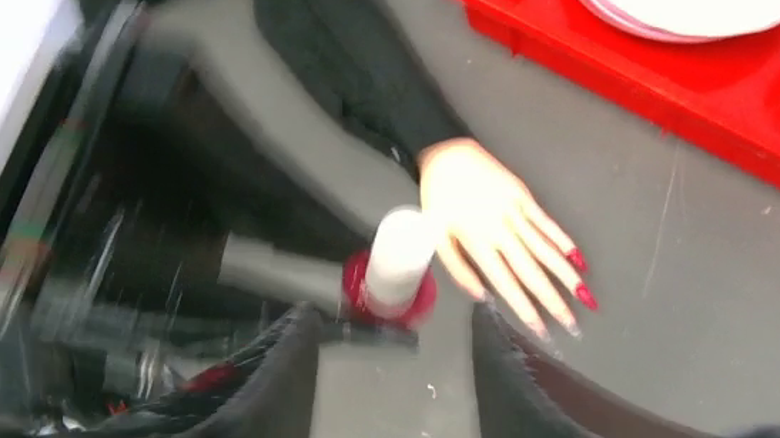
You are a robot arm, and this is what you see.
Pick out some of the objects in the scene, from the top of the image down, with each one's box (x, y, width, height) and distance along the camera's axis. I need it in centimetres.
black object: [114, 43, 252, 218]; 15.6 cm
mannequin hand: [419, 138, 178, 200]; 43.3 cm
white cylindrical object: [365, 207, 71, 110]; 14.0 cm

